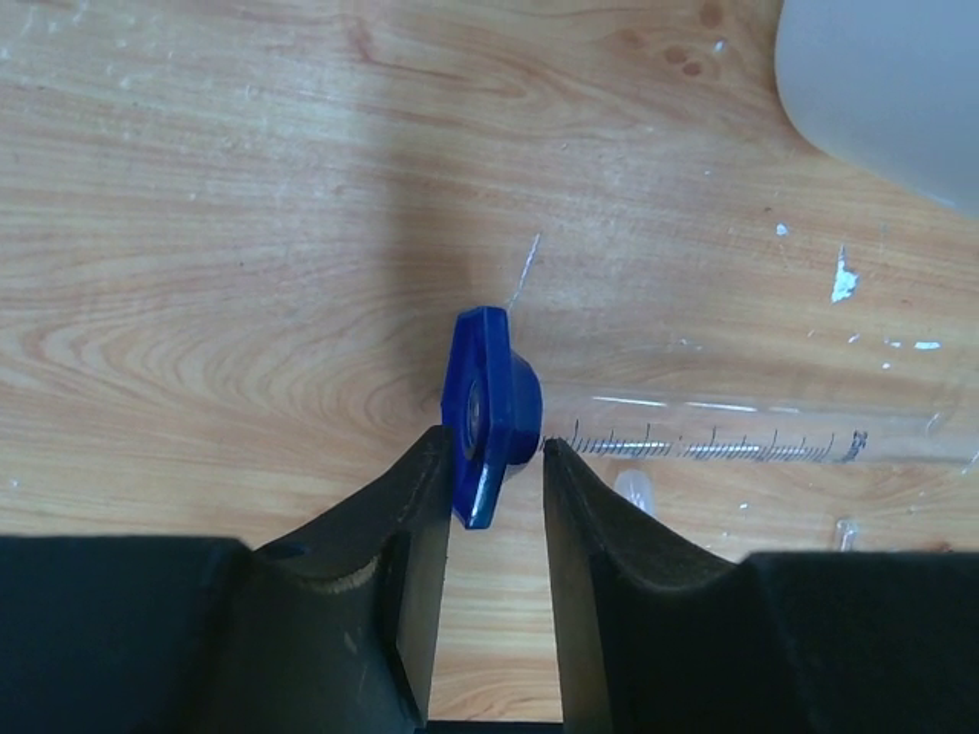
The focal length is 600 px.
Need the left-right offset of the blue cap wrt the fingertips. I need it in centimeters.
Left 0.1 cm

